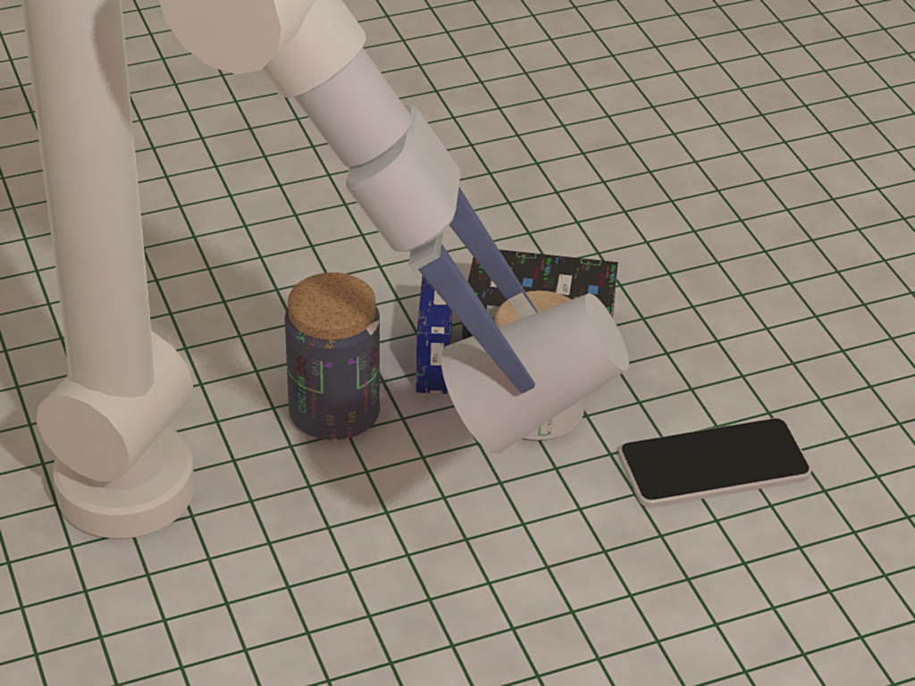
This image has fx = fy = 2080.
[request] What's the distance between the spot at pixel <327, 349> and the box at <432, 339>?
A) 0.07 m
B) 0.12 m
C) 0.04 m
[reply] B
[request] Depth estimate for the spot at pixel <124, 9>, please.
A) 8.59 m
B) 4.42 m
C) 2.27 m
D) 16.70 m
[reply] C
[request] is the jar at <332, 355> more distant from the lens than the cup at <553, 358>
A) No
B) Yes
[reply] B
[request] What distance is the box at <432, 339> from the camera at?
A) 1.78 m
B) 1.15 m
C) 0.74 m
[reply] A
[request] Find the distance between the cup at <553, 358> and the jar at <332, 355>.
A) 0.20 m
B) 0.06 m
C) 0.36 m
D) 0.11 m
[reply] C
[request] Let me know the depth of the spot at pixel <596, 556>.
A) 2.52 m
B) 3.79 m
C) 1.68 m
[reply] C
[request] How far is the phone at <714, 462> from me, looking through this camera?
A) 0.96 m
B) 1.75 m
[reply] B
